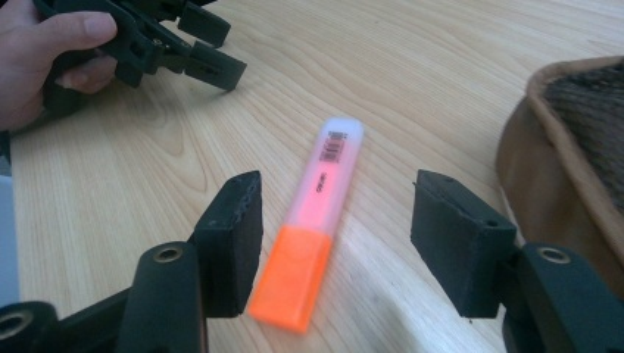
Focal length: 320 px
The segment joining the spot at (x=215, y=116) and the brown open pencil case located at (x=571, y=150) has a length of 20.3cm.
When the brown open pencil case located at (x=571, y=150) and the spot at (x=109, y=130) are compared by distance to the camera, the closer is the brown open pencil case located at (x=571, y=150).
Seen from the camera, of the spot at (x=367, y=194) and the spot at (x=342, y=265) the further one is the spot at (x=367, y=194).
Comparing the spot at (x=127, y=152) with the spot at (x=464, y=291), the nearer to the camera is the spot at (x=464, y=291).
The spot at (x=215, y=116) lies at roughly 23.0cm from the camera.
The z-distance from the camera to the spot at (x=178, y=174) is 19.7cm.
